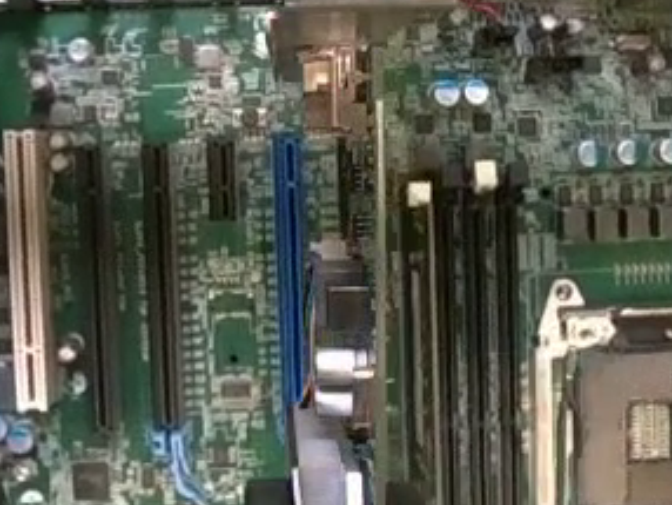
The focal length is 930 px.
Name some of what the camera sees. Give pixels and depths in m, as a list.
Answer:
- empty CPU socket (652,438): 0.311 m
- gpu (334,358): 0.144 m

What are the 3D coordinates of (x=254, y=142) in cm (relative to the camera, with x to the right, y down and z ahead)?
(-2.6, -3.5, 29.1)

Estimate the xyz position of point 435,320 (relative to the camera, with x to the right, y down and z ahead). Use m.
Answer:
(0.031, 0.021, 0.298)

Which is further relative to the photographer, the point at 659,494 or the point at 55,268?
the point at 659,494

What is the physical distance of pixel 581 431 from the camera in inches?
12.07

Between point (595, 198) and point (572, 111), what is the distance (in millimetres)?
29

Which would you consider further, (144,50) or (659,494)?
(659,494)

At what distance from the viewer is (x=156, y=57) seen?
0.287m

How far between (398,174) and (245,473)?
10.7 cm

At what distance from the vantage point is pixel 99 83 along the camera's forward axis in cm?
28.5

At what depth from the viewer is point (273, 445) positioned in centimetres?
29.8

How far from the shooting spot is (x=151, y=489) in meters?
0.294

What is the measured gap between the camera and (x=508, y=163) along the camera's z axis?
0.300 metres

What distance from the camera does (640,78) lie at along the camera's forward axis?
0.303m

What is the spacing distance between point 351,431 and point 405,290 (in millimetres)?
154

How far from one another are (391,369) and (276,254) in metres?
0.052

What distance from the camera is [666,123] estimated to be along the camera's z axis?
12.02 inches
